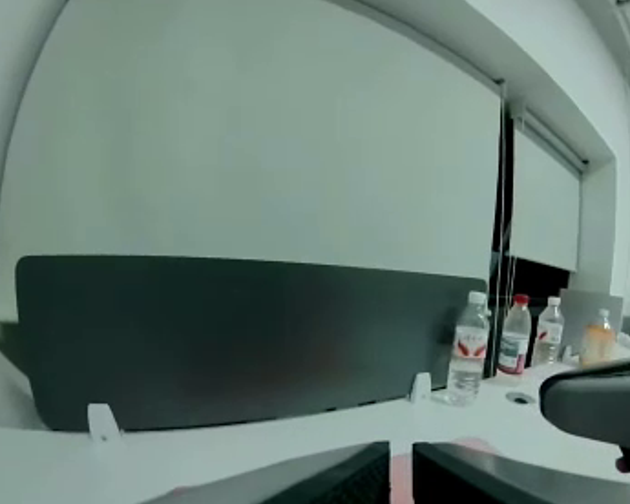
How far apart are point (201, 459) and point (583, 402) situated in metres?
0.416

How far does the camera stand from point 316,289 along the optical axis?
412 mm

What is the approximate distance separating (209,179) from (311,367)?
405mm

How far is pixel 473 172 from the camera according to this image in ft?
2.507

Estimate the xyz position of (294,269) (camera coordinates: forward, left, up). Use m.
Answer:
(0.405, 0.029, -0.024)

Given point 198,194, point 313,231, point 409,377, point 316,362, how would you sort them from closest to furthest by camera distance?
1. point 316,362
2. point 409,377
3. point 198,194
4. point 313,231

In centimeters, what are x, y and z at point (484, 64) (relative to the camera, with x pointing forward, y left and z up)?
(78.7, -52.7, 69.6)

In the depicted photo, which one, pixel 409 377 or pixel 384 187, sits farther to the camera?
pixel 384 187

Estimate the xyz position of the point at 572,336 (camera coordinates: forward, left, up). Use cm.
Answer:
(61.1, -82.8, -25.2)

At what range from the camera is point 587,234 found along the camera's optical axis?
1.032 metres

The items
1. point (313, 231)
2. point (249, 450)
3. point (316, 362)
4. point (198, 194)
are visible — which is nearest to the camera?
point (249, 450)

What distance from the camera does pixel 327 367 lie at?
41.8 cm

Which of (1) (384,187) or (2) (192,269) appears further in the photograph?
(1) (384,187)

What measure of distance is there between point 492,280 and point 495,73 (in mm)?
771

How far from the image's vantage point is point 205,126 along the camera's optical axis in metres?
0.566

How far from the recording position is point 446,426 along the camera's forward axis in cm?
35.8

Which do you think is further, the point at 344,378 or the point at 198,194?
the point at 198,194

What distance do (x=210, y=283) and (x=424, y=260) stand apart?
1.757ft

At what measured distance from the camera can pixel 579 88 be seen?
0.783 m

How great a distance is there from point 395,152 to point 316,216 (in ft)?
0.883

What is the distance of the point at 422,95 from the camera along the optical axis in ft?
2.354

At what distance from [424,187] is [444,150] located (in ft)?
0.470

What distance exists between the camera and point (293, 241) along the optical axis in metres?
0.606
